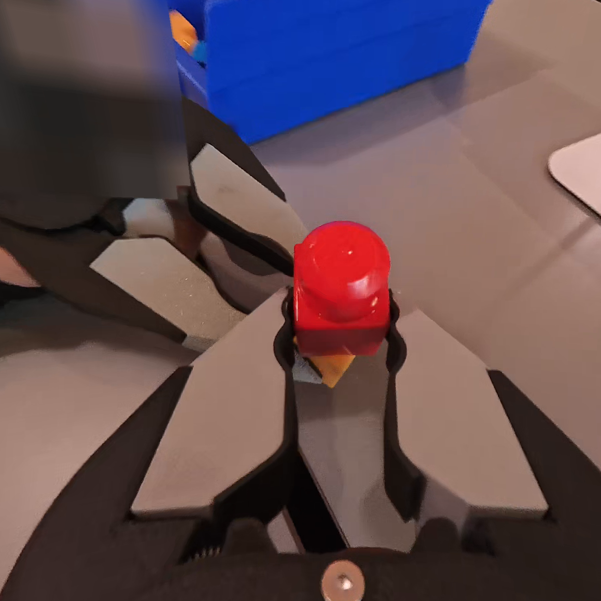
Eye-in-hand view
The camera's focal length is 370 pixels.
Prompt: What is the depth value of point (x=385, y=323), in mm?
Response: It's about 116 millimeters away.

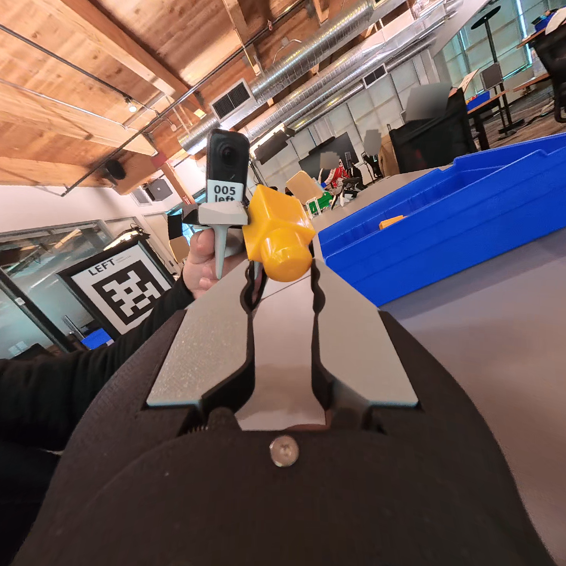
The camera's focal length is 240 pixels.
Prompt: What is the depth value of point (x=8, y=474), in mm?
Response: It's about 272 millimeters away.

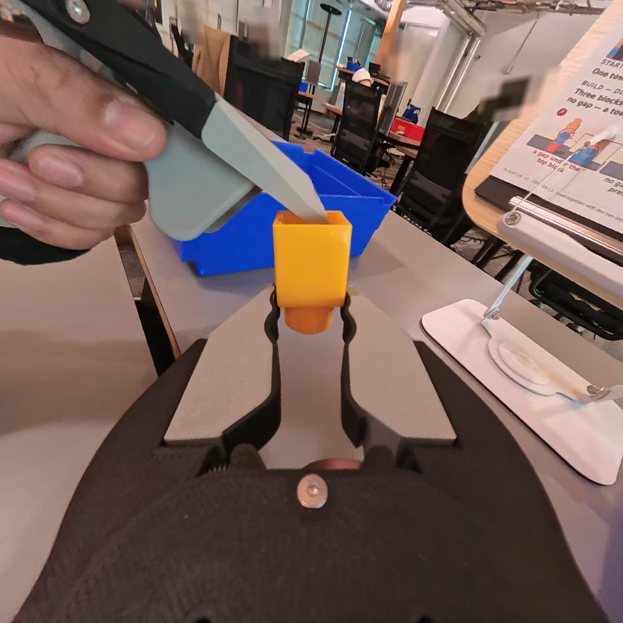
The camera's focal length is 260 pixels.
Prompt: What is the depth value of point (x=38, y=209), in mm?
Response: It's about 110 millimeters away.

